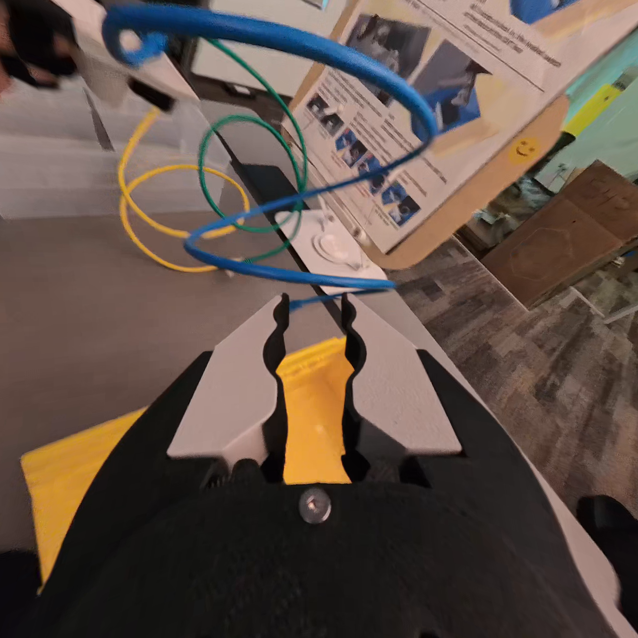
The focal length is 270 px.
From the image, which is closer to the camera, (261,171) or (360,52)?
(360,52)

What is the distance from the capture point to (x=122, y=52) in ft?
0.383

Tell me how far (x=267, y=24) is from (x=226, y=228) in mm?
391

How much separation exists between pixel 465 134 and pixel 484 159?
0.036 meters

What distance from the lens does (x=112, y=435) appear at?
18.5cm

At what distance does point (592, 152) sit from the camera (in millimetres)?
4882

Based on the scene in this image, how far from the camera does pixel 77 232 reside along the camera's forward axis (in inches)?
14.09

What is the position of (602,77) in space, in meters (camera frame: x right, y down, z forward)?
(4.927, -4.184, 4.645)

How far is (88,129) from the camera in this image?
0.445 m

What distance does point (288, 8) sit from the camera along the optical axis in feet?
7.701

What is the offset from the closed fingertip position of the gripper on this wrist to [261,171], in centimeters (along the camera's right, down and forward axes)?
(-12.8, -32.2, 45.2)

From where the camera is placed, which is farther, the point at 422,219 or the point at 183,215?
the point at 183,215

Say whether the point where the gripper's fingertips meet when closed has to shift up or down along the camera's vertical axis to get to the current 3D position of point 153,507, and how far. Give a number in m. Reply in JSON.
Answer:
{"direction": "down", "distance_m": 0.050}

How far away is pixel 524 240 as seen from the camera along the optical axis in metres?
2.166

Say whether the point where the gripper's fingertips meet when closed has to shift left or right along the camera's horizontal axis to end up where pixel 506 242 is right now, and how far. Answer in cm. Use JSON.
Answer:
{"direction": "right", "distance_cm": 159.2}

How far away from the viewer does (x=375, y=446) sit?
6.8cm

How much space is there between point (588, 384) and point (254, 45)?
9.372ft

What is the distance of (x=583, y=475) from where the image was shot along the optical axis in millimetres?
1461

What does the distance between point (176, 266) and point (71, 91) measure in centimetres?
31.8

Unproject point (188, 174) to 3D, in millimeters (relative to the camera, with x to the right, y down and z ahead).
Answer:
(-192, -212, 394)

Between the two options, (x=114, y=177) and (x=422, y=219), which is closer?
(x=422, y=219)

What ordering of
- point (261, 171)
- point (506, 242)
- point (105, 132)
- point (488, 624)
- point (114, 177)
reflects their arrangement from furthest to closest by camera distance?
point (506, 242), point (261, 171), point (105, 132), point (114, 177), point (488, 624)

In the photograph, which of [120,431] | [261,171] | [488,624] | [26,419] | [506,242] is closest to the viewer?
[488,624]

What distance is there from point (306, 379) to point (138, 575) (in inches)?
12.04

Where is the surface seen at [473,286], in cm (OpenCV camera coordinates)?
(125.6, -26.7, 218.3)

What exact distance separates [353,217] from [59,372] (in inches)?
14.70

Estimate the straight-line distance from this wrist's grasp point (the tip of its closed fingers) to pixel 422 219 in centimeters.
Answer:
23.4
